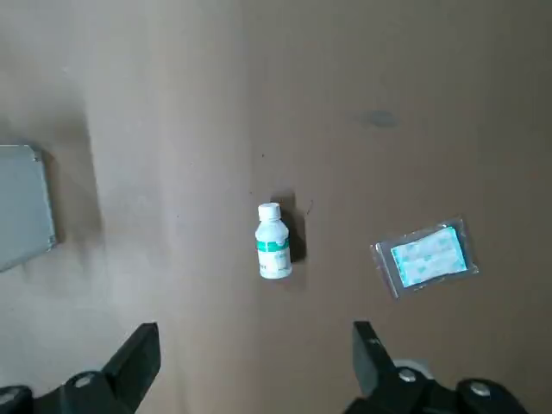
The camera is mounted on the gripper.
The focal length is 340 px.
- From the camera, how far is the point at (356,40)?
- About 0.417 m.
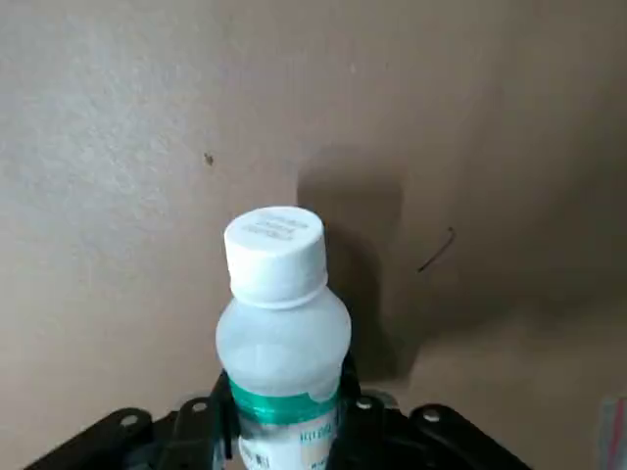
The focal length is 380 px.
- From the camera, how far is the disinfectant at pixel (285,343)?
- About 0.114 m.
